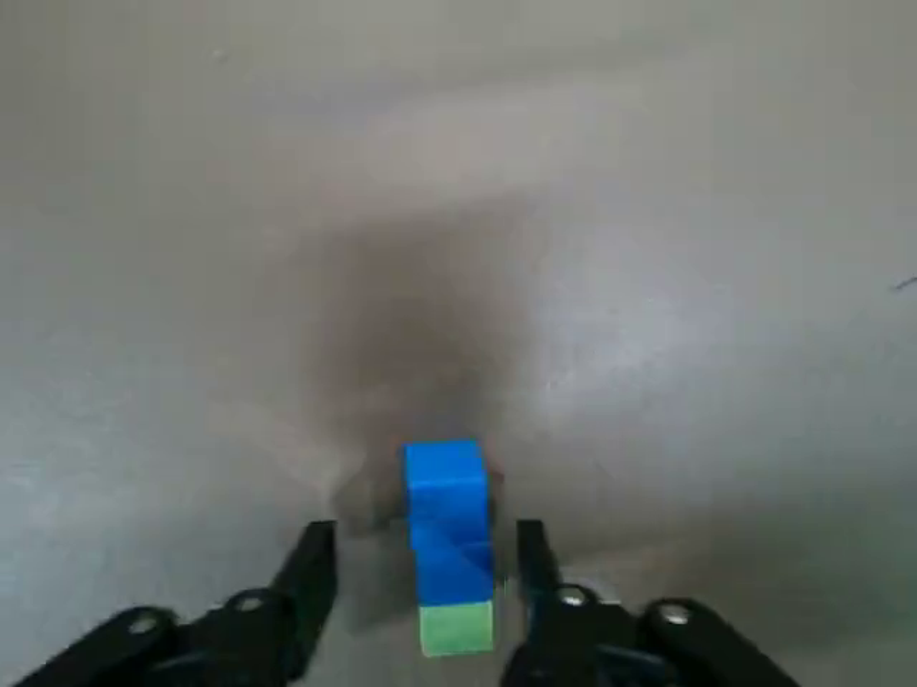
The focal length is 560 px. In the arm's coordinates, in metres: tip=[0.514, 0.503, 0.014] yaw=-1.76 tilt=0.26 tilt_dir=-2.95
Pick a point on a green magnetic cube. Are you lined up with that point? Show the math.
Green magnetic cube: pixel (460, 629)
Going straight down, the gripper lands at: (429, 540)
Error right in the image ≈ 0.007 m
Error up in the image ≈ -0.013 m
Image right, in the arm's axes = (cos(yaw), sin(yaw)) = (cos(-1.76), sin(-1.76)) = (-0.188, -0.982)
Image up, in the arm's axes = (-sin(yaw), cos(yaw)) = (0.982, -0.188)
Move = error right × image right + error up × image up = 0.007 × (-0.188, -0.982) + (-0.013) × (0.982, -0.188) = (-0.014, -0.004) m
New position = tip + move = (0.514, 0.503) + (-0.014, -0.004) = (0.500, 0.499) m
Length of the move = √((-0.014)² + (-0.004)²) = 0.015 m
Lined up (within 0.02 m)? 0.015 < 0.02, so yes
